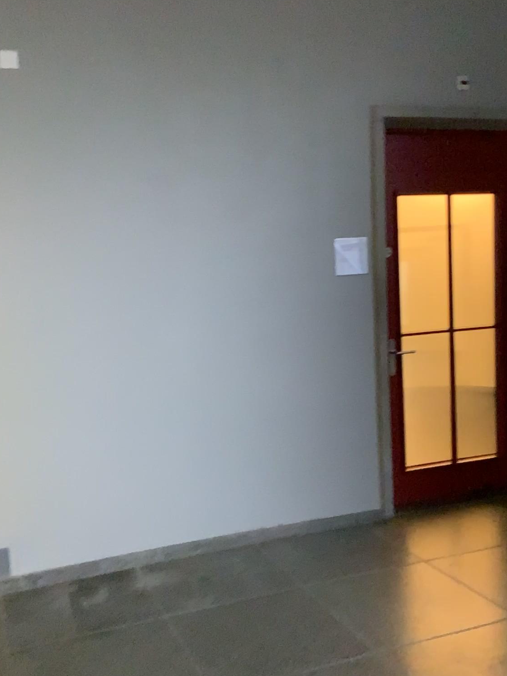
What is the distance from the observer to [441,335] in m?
4.73

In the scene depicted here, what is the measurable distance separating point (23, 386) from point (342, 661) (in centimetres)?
199

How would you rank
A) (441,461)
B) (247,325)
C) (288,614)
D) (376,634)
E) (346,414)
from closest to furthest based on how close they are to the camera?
1. (376,634)
2. (288,614)
3. (247,325)
4. (346,414)
5. (441,461)

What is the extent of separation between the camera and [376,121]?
4.26 m

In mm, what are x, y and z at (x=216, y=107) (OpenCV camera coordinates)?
(-199, -1242, 3890)

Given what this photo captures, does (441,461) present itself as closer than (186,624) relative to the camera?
No

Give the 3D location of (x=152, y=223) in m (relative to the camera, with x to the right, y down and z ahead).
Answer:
(-0.54, -0.61, 3.80)

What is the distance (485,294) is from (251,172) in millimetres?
1872

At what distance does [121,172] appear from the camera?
3.72 m

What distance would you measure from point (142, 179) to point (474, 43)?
7.50ft

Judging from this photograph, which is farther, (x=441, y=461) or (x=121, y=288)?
(x=441, y=461)

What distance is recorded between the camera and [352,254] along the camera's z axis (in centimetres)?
425

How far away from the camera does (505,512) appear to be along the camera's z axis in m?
4.39

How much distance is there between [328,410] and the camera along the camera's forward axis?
426 centimetres

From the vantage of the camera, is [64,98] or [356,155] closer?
[64,98]

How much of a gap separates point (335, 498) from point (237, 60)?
2.57 meters

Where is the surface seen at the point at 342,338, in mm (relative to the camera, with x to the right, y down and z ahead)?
(526, 7, 4264)

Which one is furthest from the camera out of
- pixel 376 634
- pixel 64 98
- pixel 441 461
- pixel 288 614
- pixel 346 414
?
pixel 441 461

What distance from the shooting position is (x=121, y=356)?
3777mm

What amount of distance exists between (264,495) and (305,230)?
154cm

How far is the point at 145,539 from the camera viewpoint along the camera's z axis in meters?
3.88

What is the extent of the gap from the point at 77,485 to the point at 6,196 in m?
1.51

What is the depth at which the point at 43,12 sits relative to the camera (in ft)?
11.6
